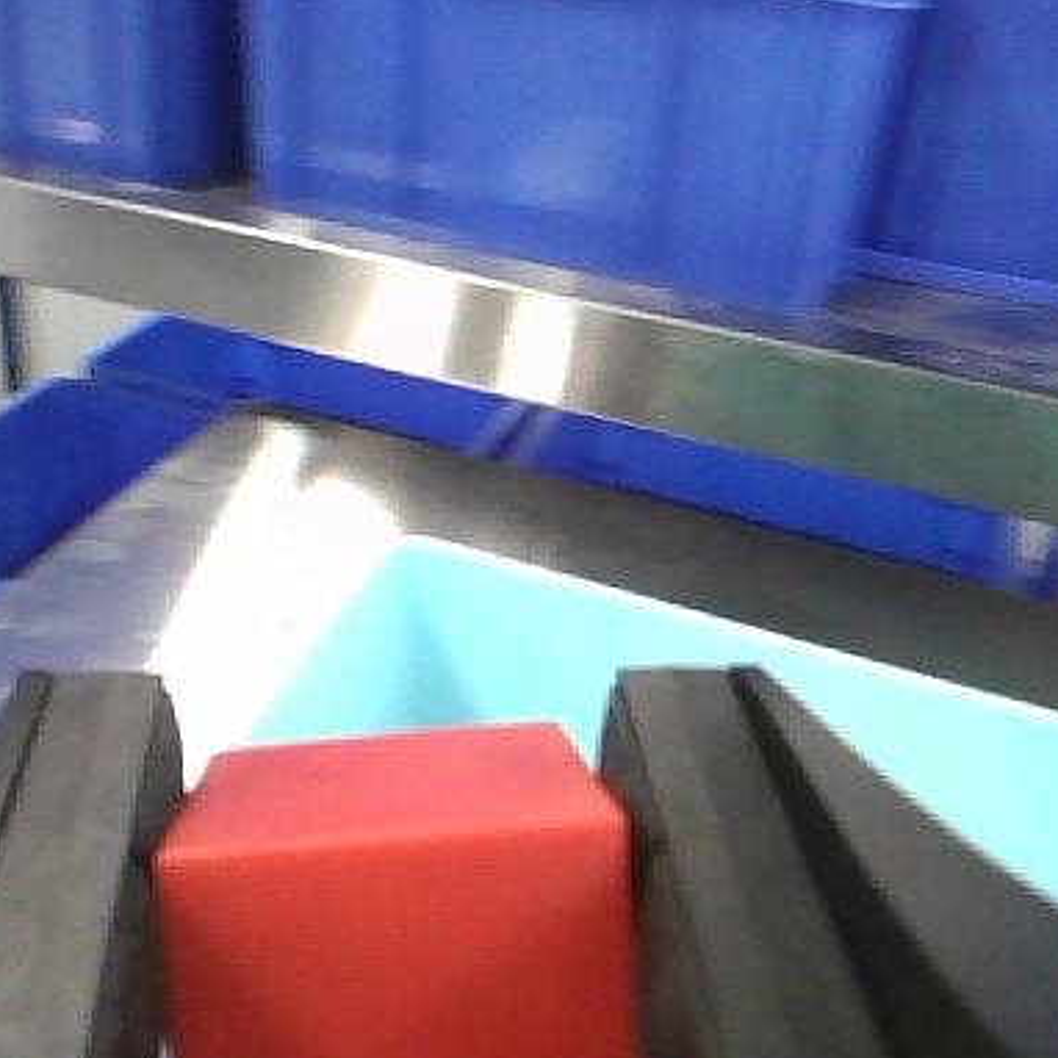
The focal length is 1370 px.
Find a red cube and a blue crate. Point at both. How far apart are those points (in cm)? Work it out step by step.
Red cube: pixel (394, 907), depth ≈ 9.9 cm
Blue crate: pixel (652, 114), depth ≈ 66.9 cm
Gap across the image ≈ 21.4 cm
Depth gap = 66.9 - 9.9 = 57.0 cm
Straight-line distance = √(gap across the image² + depth gap²) = √(21.4² + 57.0²) = 60.9 cm
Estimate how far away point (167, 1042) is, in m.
0.10
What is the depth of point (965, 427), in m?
0.59
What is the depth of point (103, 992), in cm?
7.9
